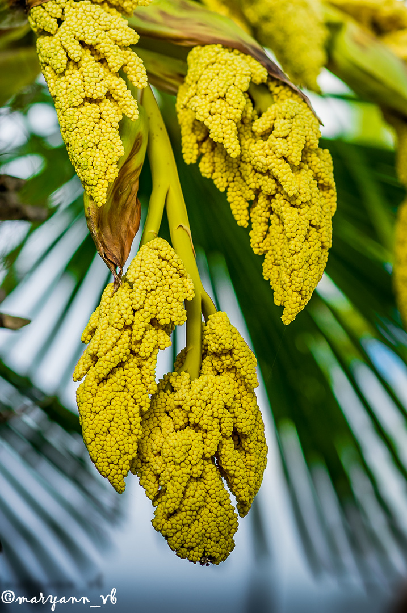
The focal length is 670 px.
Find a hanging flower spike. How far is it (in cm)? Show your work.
Pixel: (262, 165)
Edges: (210, 45), (314, 288)
Span in the image = sqrt((314 - 210)^2 + (288 - 45)^2) = 264 px
Actual span ≈ 14.6 cm
Distance = focal length * actual span / span in the image = 670 * 14.6 / 264 = 37.1 cm
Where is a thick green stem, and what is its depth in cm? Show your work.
Pixel: (177, 227)
Edges: (147, 87), (197, 376)
Span in the image = sqrt((197 - 147)^2 + (376 - 87)^2) = 293 px
Actual span ≈ 16.7 cm
Distance = focal length * actual span / span in the image = 670 * 16.7 / 293 = 38.2 cm
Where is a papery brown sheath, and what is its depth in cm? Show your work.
Pixel: (121, 200)
Edges: (115, 284), (133, 89)
Span in the image = sqrt((133 - 115)^2 + (284 - 89)^2) = 196 px
Actual span ≈ 10.5 cm
Distance = focal length * actual span / span in the image = 670 * 10.5 / 196 = 35.9 cm
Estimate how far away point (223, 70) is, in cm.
36.6
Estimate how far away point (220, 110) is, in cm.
35.7
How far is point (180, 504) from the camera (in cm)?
34.2
